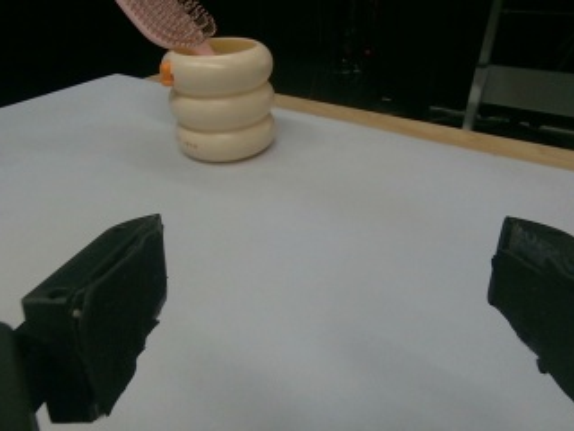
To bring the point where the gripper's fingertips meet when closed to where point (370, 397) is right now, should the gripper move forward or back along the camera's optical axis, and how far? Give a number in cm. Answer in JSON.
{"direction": "forward", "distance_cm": 6.9}

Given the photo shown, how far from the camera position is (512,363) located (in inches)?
7.61

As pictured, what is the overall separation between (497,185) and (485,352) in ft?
0.59

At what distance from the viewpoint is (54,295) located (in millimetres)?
61

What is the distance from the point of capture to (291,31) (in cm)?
155.2

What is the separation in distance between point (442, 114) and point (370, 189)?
162.9cm

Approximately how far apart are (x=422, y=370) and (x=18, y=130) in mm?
511

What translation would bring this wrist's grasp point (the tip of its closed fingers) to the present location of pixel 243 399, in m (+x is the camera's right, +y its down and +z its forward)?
(-0.030, 0.080, 0.071)

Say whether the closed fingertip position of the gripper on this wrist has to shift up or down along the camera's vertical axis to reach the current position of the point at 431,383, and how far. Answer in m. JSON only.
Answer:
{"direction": "down", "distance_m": 0.074}

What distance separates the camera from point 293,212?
12.12 inches

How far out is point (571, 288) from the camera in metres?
0.07

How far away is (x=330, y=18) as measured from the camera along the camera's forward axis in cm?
148.2

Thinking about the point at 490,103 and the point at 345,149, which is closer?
the point at 345,149

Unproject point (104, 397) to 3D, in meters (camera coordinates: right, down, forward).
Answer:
(-0.031, 0.031, 0.066)

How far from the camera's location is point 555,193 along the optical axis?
0.32m

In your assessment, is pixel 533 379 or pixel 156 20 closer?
pixel 533 379

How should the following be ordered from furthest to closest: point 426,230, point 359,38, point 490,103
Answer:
1. point 359,38
2. point 490,103
3. point 426,230

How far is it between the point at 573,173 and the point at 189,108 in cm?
34.7

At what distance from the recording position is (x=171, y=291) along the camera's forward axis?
242 mm

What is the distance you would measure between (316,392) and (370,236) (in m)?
0.13

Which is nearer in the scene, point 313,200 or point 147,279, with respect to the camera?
point 147,279

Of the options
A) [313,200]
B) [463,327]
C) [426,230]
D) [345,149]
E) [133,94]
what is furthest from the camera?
[133,94]

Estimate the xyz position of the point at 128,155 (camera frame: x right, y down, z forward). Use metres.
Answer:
(-0.164, -0.062, 0.401)

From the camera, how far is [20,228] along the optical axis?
30.1cm

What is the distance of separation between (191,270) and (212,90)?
6.37 inches

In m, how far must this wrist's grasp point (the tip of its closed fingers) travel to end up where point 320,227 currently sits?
0.18

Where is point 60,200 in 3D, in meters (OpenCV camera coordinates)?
(-0.195, -0.013, 0.333)
